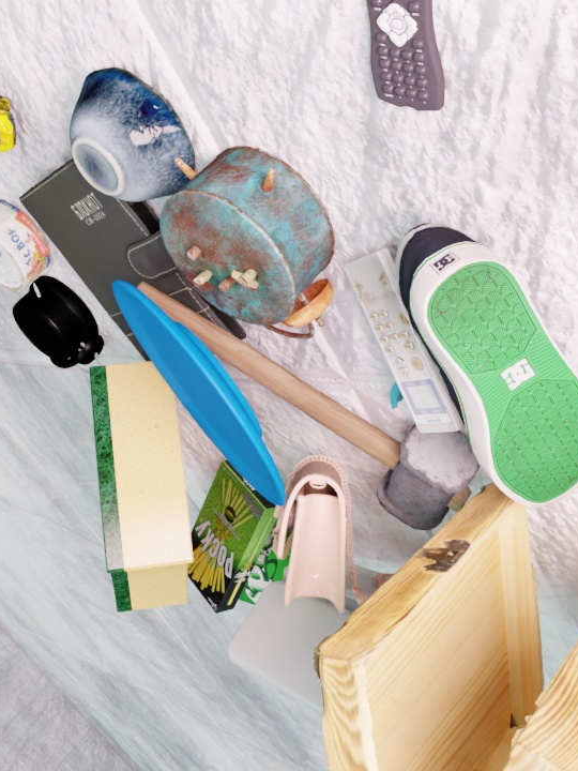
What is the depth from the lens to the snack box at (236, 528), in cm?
105.3
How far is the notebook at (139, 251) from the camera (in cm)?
88.4
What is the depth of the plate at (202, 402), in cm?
79.6
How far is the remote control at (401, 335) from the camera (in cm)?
69.0
